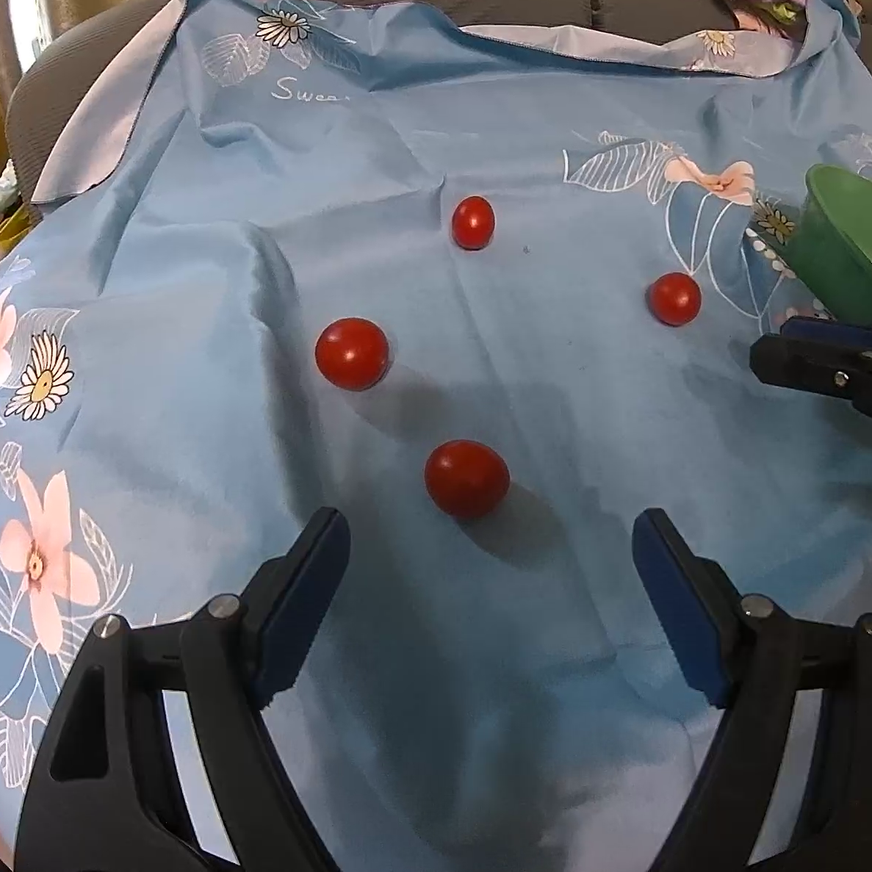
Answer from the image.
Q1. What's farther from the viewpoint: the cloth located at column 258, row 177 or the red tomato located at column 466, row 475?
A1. The cloth is the farther one.

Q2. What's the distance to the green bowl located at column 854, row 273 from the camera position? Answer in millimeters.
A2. Looks like 180 mm.

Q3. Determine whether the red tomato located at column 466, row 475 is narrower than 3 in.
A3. Yes

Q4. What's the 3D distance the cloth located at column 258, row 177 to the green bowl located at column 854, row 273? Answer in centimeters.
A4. My estimate is 39.0 cm.

